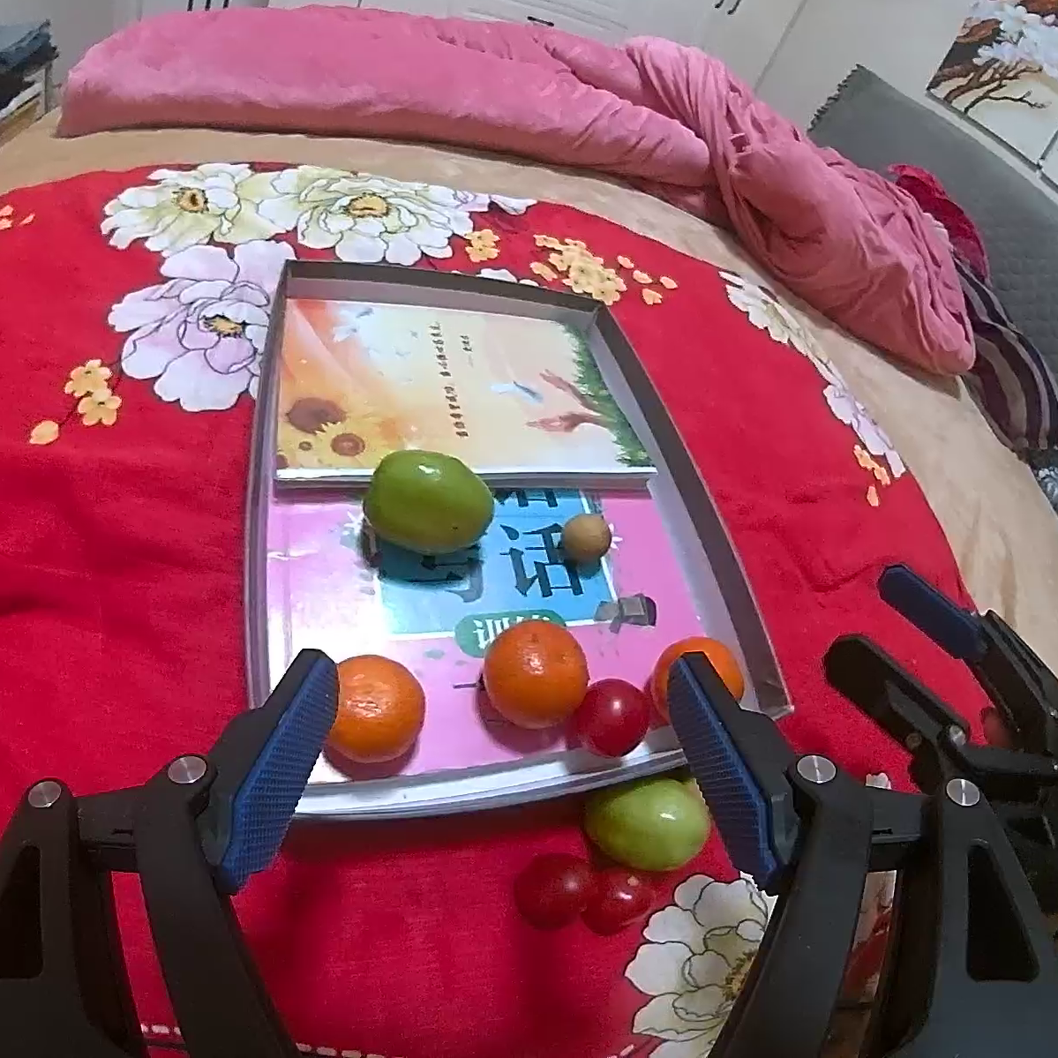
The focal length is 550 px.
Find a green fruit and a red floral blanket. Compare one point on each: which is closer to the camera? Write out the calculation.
Green fruit: at (423, 502), depth ≈ 21.3 cm
Red floral blanket: at (85, 597), depth ≈ 18.0 cm
Compare the depths: 18.0 < 21.3
Closer to the camera: red floral blanket
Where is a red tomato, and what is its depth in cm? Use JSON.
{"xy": [614, 713], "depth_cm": 19.7}
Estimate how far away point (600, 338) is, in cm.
36.2
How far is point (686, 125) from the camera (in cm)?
70.3
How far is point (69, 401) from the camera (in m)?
0.207
